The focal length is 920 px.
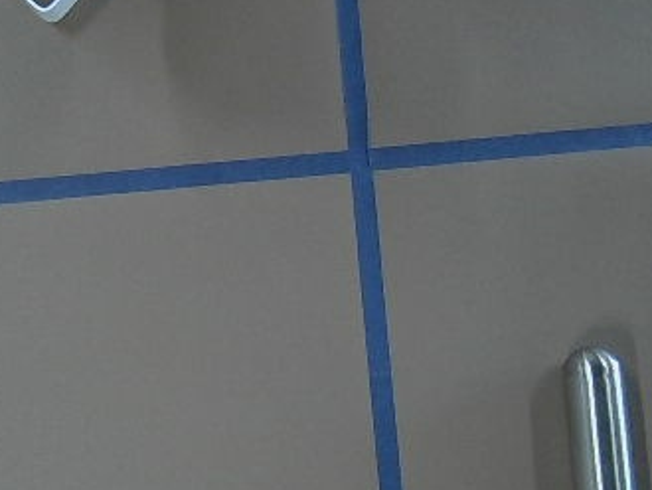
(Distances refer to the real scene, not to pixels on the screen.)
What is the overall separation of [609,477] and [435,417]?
0.077m

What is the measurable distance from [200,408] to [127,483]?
45mm

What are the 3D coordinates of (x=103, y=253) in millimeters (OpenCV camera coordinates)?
(-96, 4, 395)

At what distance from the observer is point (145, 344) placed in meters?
0.392

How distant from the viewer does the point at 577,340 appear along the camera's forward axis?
400 millimetres

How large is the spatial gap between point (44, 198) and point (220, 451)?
13.4 cm

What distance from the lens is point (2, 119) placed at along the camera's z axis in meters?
0.400

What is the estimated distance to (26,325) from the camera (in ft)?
1.280

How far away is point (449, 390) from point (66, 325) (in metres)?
0.168

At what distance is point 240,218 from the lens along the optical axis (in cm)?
40.0

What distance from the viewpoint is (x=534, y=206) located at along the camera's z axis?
407 mm

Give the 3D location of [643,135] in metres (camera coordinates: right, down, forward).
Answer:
(0.137, -0.047, 0.413)

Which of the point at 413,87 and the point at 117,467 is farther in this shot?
the point at 413,87

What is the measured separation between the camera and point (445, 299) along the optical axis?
15.73 inches

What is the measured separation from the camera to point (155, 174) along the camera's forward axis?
400 mm

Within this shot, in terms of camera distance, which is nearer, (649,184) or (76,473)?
(76,473)

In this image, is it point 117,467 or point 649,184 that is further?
point 649,184

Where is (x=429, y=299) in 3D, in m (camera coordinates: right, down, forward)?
(0.045, 0.024, 0.399)

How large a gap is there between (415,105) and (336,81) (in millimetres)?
36

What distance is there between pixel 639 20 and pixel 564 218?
92 mm

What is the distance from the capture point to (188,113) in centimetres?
40.4
